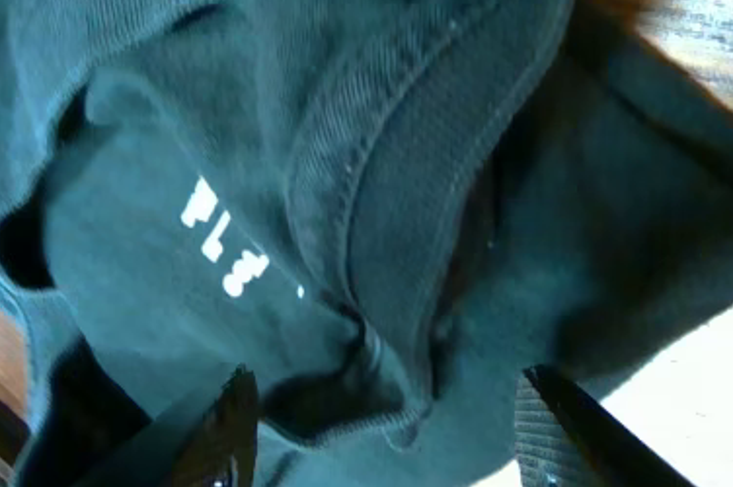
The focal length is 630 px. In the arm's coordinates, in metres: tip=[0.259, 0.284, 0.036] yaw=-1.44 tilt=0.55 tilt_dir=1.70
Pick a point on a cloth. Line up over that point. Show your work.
Cloth: at (560, 217)
Going straight down, the gripper lands at: (442, 327)
Error right in the picture ≈ 0.016 m
Error up in the picture ≈ 0.022 m
Picture right, in the arm's axes = (cos(yaw), sin(yaw)) = (cos(-1.44), sin(-1.44)) = (0.130, -0.991)
Picture up, in the arm's axes = (-sin(yaw), cos(yaw)) = (0.991, 0.130)
Move = error right · picture right + error up · picture up = 0.016 · (0.130, -0.991) + 0.022 · (0.991, 0.130) = (0.024, -0.013) m
Goal = tip + move = (0.259, 0.284) + (0.024, -0.013) = (0.283, 0.271) m
Distance to move = √(0.024² + (-0.013)²) = 0.027 m
Lined up before the move (within 0.02 m)? 0.027 ≥ 0.02, so no
